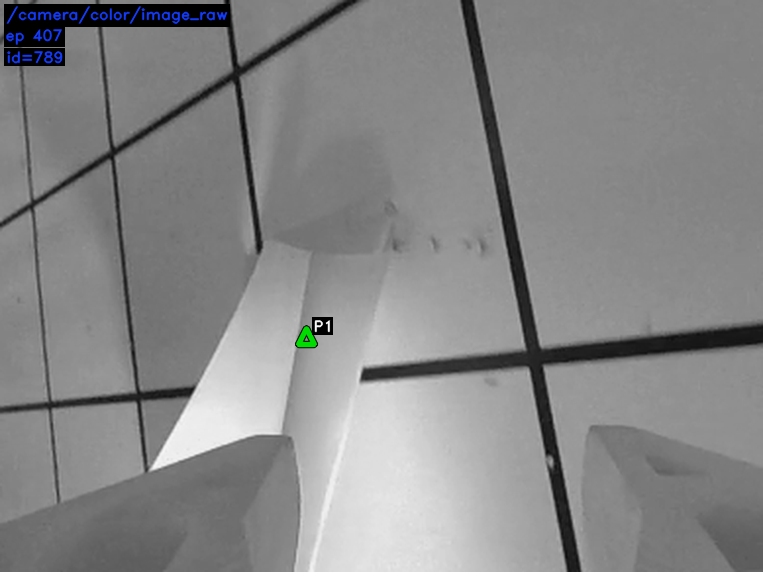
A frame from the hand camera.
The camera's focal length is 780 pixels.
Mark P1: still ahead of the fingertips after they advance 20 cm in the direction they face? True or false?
False.
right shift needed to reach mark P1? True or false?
False.
